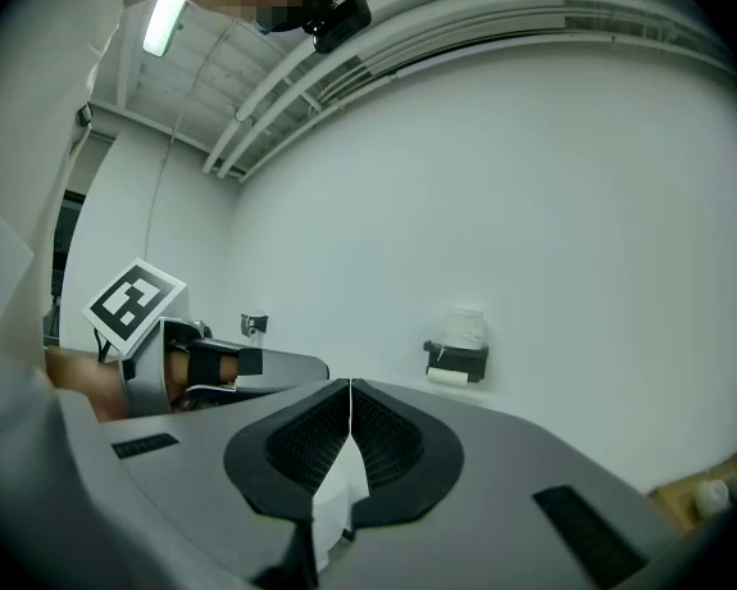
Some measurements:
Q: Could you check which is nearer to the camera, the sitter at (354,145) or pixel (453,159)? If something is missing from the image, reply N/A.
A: N/A
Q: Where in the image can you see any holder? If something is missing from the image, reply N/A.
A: (456,363)
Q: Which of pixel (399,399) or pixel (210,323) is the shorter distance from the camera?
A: pixel (399,399)
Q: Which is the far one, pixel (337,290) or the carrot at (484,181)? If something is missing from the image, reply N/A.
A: N/A
